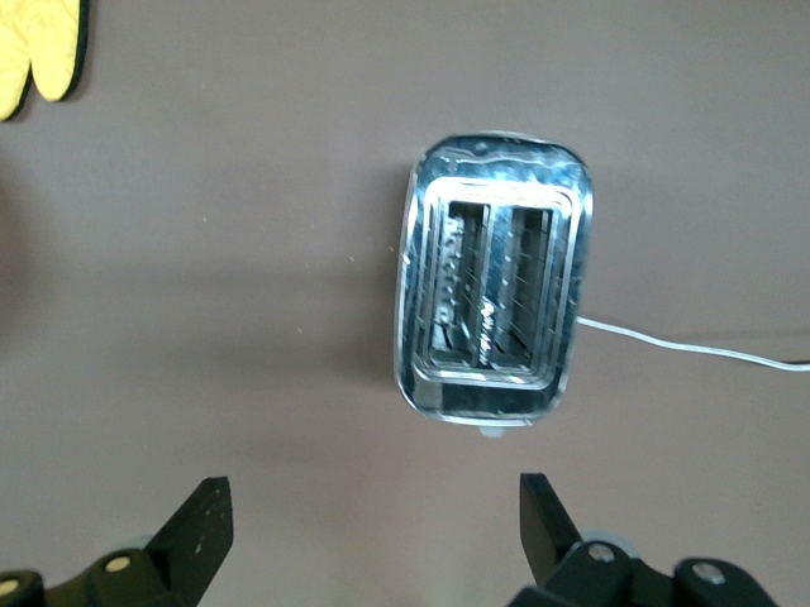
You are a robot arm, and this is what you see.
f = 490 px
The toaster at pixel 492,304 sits 26.9 cm from the gripper's fingertips.
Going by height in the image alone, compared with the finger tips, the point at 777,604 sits lower.
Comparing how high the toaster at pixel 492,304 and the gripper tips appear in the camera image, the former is higher.
